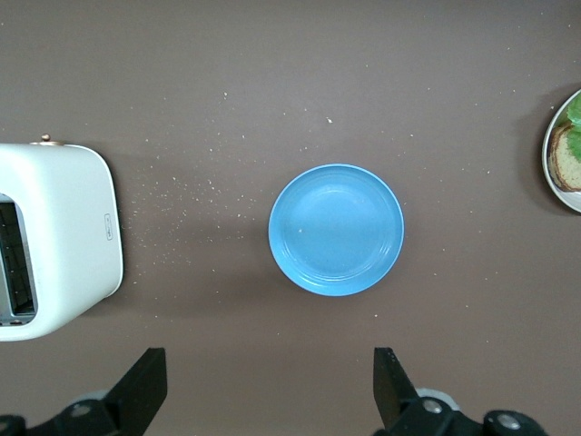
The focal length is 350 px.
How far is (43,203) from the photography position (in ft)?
1.231

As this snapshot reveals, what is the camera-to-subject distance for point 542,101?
0.507 metres

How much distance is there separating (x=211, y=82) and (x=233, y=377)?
0.467 metres

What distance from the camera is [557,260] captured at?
54.9cm

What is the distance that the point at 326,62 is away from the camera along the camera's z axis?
497 millimetres

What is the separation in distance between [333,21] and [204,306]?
1.529 feet

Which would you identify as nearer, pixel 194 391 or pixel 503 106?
pixel 503 106

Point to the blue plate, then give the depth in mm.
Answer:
(337, 229), 532 mm

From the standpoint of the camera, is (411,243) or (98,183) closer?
(98,183)

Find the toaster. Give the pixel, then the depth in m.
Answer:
[64,236], 0.398 m

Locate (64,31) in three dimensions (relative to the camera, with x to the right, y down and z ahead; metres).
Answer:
(-0.321, -0.267, 0.489)

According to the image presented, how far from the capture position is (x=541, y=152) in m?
0.519

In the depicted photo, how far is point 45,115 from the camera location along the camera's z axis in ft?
1.667

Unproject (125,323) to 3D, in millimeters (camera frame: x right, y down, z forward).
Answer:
(-272, 165, 567)

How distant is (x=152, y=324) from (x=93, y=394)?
6.59 inches

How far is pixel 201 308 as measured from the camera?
1.846 ft

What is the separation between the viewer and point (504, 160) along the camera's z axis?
1.712ft

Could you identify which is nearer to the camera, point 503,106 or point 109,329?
point 503,106

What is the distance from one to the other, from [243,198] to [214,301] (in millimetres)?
172
